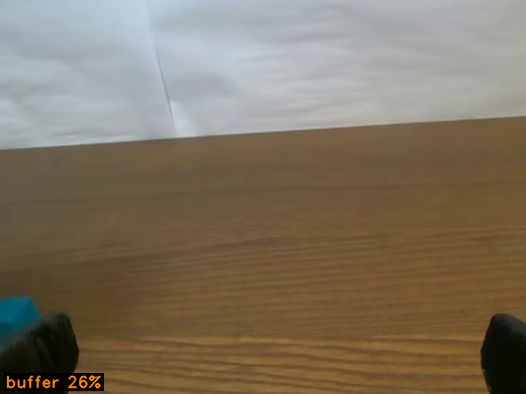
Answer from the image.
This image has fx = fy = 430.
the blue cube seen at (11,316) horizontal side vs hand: left
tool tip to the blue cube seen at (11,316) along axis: 172 millimetres
